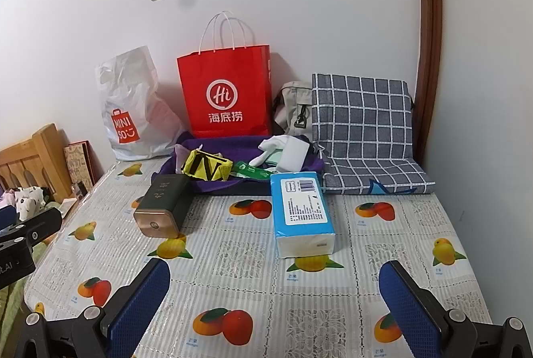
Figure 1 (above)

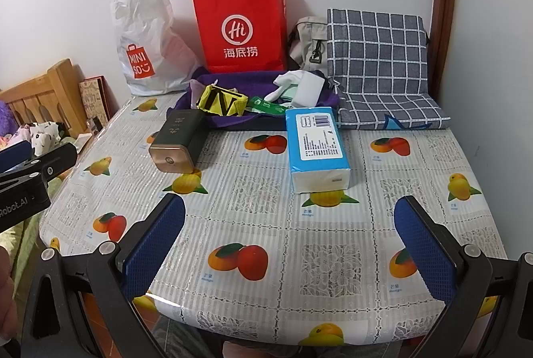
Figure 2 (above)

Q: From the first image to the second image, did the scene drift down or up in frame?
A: up
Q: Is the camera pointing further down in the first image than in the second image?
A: no
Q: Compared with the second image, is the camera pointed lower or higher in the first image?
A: higher
